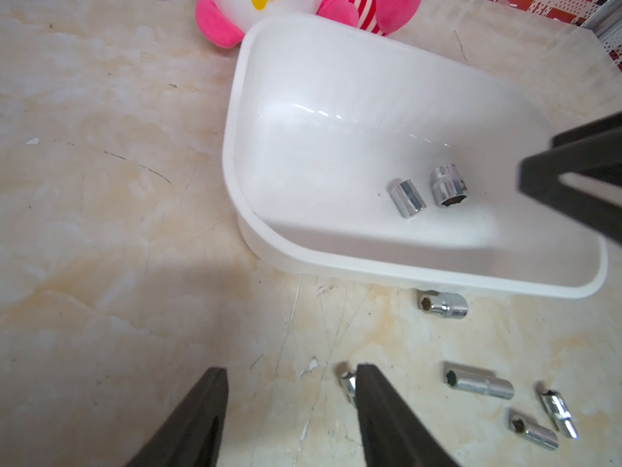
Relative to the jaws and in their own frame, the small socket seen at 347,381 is 4 cm to the right, 6 cm down and 4 cm forward.
